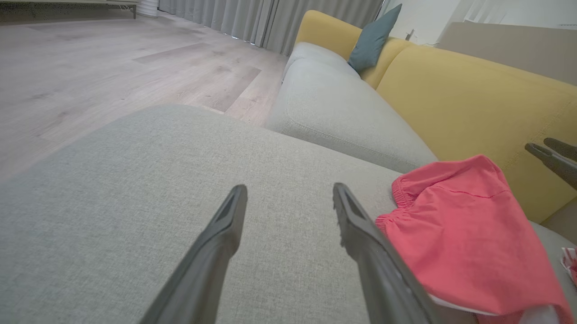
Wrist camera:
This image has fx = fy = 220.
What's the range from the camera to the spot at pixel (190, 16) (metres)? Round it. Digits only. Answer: 3.18
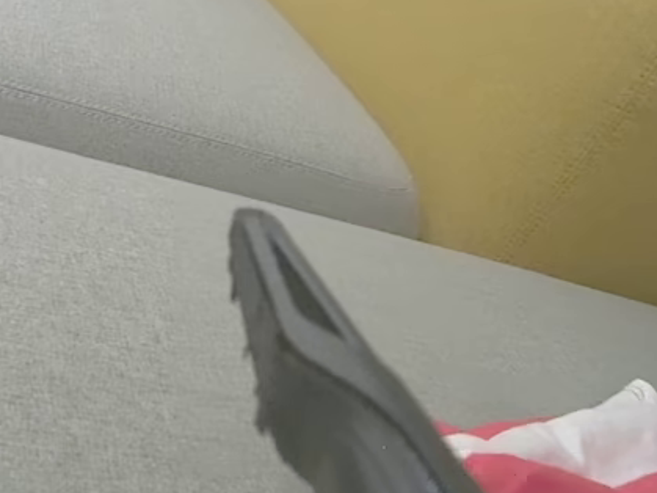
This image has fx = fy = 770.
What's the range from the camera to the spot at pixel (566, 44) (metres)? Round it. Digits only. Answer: 0.76
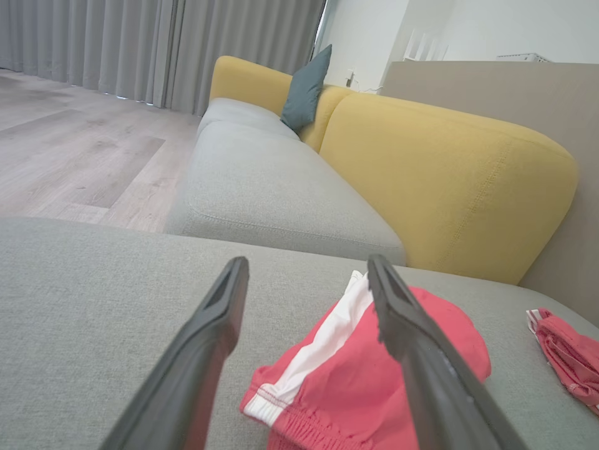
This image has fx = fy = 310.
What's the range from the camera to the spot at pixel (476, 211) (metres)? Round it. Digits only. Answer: 0.67
